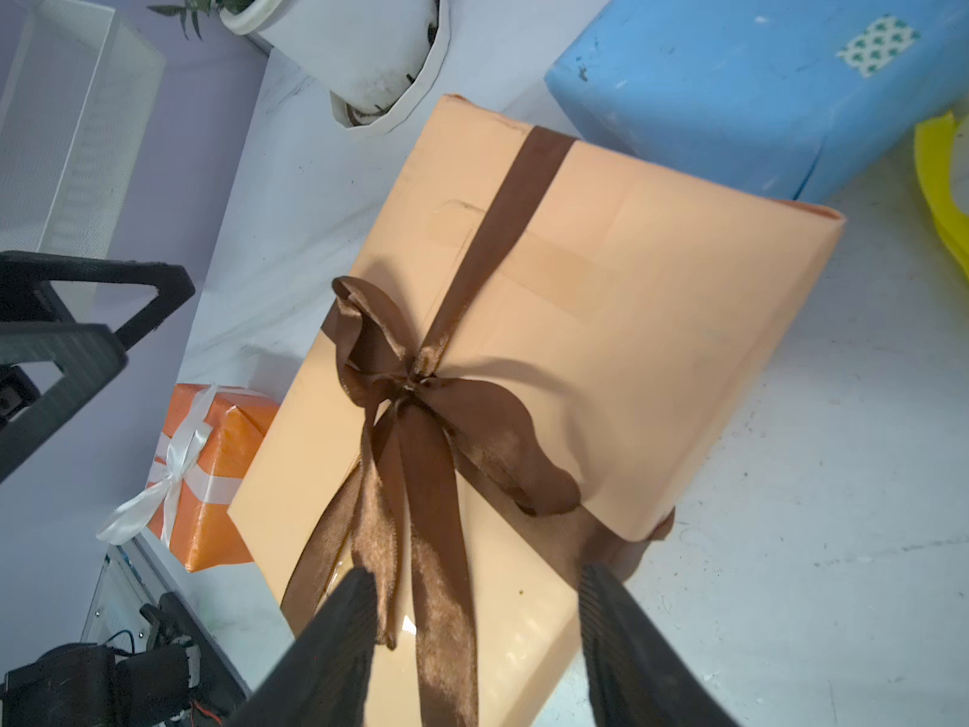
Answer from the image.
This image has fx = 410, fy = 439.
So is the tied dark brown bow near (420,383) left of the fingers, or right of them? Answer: left
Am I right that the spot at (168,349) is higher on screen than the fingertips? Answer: yes
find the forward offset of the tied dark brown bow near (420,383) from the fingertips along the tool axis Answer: 74 mm
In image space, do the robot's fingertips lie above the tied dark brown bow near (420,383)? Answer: no
